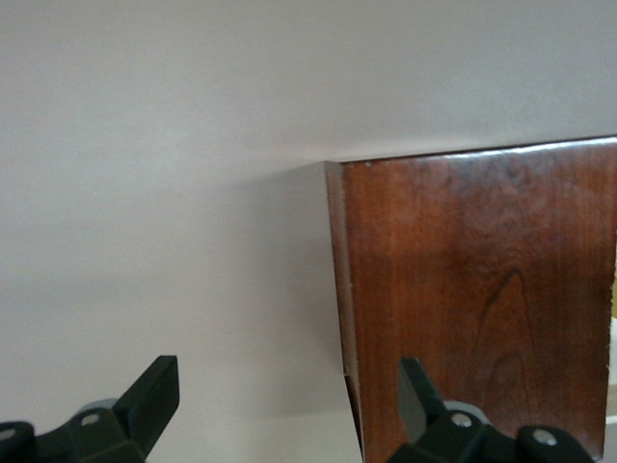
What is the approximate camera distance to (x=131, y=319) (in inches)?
22.81

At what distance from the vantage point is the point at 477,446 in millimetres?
95

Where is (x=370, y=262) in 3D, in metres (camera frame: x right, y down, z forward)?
(0.055, 0.025, 0.350)

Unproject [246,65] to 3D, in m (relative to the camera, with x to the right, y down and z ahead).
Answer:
(-0.090, -0.234, 0.511)

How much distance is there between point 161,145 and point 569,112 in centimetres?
58.8

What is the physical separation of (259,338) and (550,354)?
39.2 centimetres

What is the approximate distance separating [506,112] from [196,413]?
2.203 feet

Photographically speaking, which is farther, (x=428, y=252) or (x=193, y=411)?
(x=193, y=411)

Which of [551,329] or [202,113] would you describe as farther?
[202,113]

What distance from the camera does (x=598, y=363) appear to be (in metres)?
0.379

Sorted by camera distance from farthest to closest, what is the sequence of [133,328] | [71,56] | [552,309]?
[133,328] > [71,56] > [552,309]

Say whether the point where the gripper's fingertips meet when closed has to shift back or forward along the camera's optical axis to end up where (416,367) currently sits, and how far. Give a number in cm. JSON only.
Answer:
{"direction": "back", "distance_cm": 2.4}

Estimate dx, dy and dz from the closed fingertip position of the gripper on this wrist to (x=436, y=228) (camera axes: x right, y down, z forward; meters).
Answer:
(0.126, -0.069, 0.181)

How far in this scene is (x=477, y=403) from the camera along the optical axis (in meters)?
0.384

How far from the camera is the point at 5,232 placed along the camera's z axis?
0.548 metres

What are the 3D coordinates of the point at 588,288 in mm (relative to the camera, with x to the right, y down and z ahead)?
(271, 52, 362)

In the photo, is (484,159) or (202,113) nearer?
(484,159)

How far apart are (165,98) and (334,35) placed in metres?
0.249

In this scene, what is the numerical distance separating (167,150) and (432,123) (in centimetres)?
38.1

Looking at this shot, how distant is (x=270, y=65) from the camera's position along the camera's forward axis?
512 millimetres

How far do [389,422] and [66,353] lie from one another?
1.681ft

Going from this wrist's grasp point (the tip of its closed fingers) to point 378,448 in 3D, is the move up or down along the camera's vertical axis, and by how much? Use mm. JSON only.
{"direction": "down", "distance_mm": 164}

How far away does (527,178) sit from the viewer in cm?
33.8

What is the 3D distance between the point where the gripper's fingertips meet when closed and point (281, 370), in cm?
46.7

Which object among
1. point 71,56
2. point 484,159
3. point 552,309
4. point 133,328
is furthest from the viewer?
point 133,328

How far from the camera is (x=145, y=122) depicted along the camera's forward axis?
52.2 centimetres

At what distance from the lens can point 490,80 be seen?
524 mm
